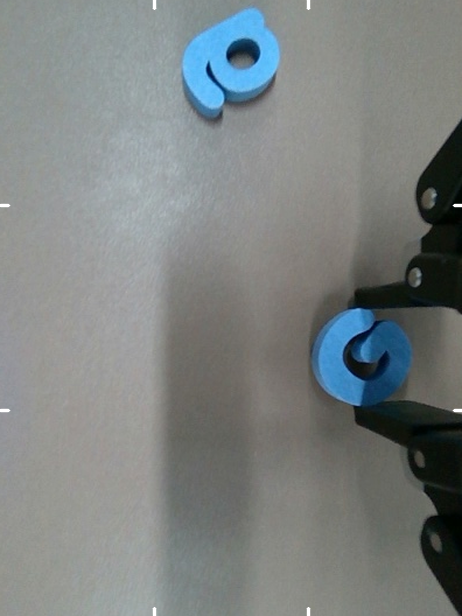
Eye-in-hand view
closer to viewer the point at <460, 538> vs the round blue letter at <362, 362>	the point at <460, 538>
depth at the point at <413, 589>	162 mm
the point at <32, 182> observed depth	148 mm
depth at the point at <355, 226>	160 mm
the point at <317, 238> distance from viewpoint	159 mm
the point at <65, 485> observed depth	149 mm
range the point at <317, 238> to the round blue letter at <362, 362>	45 mm
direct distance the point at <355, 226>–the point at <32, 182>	111 mm
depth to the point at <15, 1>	148 mm
